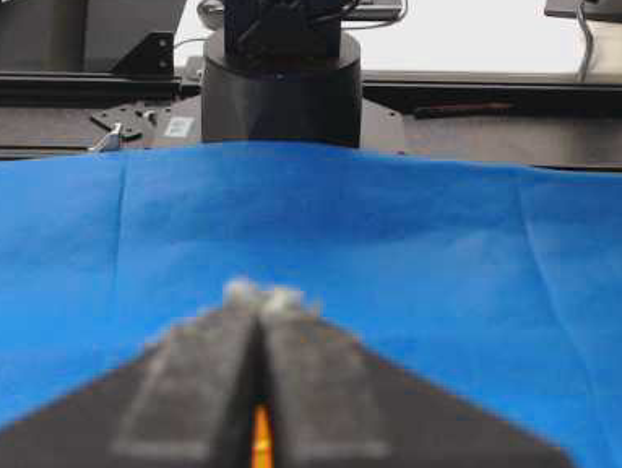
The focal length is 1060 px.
Give the 3D distance separating pixel (124, 285) and pixel (411, 20).
Options: 13.8 cm | 30.3 cm | 6.3 cm | 66.3 cm
66.3 cm
Does the camera see pixel (77, 109) from a shorter distance than pixel (124, 285)?
Options: No | Yes
No
Would pixel (436, 75) be farther from the viewpoint than pixel (411, 20)?
Options: No | Yes
No
From where the camera is, is pixel (442, 137) the more distant one compared to pixel (125, 150)?
Options: Yes | No
Yes
